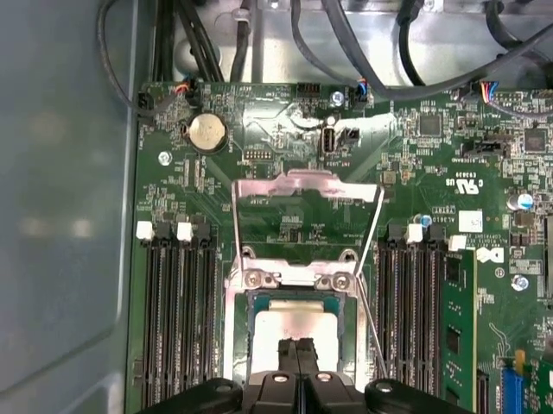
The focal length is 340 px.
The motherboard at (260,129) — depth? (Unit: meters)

0.19 meters

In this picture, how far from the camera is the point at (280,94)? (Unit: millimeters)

191 millimeters

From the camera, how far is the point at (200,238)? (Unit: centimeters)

17 centimeters

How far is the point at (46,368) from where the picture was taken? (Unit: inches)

5 inches

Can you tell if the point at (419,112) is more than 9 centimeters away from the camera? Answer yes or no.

yes

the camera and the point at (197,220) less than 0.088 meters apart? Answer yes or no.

no

